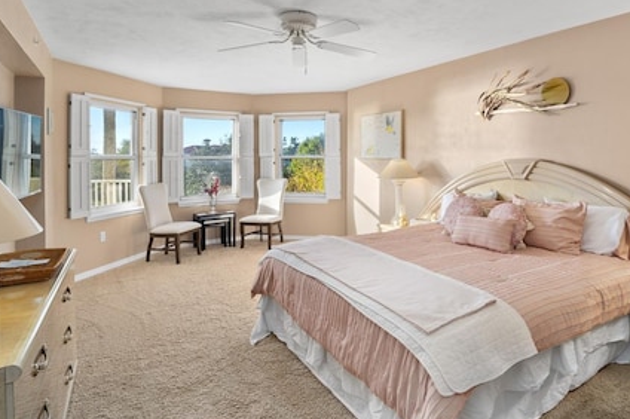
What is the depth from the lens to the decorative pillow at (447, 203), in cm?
428.1
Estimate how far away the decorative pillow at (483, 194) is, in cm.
381.2
